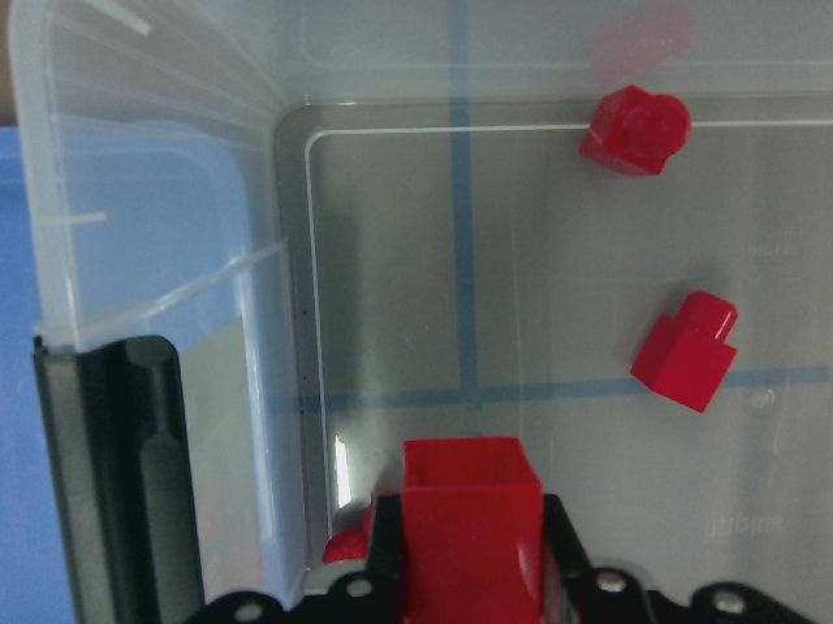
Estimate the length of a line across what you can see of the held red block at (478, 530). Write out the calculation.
Real size ~ 3.1 cm
Opposite edges: (402, 530), (543, 530)
Apparent size = 543 - 402 = 141 px
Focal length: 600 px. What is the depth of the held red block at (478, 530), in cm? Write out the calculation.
Depth = focal length * real size / apparent size = 600 * 3.1 / 141 = 13.2 cm
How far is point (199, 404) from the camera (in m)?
0.21
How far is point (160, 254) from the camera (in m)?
0.18
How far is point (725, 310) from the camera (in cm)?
29.0
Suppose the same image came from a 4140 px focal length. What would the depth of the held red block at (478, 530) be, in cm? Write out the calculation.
Depth = focal length * real size / apparent size = 4140 * 3.1 / 141 = 91.0 cm
